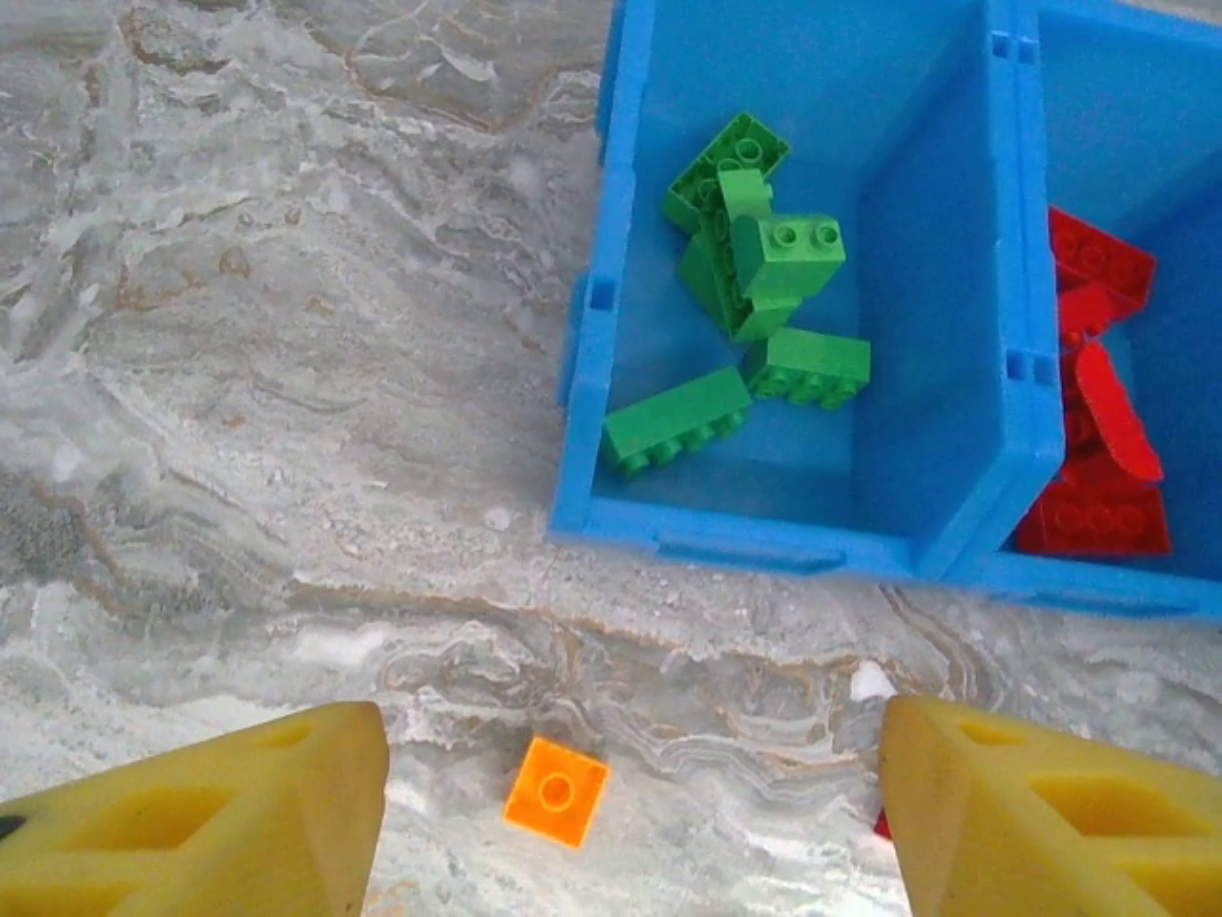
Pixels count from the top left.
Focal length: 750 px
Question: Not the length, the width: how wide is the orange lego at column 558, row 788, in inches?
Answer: 1.2

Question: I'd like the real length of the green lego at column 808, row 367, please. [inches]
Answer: 2.2

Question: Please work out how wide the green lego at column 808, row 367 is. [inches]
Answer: 1.3

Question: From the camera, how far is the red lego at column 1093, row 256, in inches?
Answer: 14.9

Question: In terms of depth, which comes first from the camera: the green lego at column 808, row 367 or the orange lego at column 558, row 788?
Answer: orange lego

